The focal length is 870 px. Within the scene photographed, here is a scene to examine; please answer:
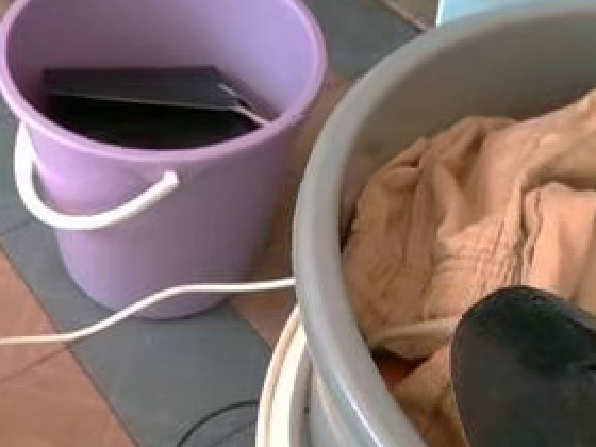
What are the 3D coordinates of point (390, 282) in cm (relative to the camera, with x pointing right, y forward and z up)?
(3.8, 37.1, -2.5)

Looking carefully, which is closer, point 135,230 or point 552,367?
point 552,367

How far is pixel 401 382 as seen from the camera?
0.34m

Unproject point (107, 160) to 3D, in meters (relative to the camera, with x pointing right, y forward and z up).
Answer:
(-0.168, 0.750, 0.055)

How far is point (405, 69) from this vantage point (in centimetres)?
39.5

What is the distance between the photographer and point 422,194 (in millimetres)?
392

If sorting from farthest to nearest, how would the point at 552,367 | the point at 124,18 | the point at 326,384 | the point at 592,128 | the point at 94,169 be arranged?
the point at 124,18 → the point at 94,169 → the point at 592,128 → the point at 326,384 → the point at 552,367

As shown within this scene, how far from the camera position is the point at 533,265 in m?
0.32

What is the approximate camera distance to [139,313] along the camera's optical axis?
96.7cm

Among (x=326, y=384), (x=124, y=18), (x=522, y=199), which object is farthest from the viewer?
(x=124, y=18)

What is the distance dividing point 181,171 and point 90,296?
29.0 centimetres

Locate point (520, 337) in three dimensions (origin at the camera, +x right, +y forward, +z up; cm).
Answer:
(2.2, 9.0, -1.2)

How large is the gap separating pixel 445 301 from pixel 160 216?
506 mm

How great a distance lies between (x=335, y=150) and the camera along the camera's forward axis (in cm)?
34.9

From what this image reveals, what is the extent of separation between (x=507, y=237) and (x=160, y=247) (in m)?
0.56

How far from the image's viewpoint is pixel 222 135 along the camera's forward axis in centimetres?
88.8

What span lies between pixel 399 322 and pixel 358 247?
0.121ft

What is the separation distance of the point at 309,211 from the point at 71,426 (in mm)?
654

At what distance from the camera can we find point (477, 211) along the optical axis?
1.205 feet

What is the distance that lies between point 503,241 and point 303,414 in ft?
0.35

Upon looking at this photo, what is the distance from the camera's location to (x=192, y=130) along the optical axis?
88.6 cm

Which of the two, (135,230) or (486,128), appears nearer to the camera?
(486,128)

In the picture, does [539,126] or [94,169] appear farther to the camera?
[94,169]
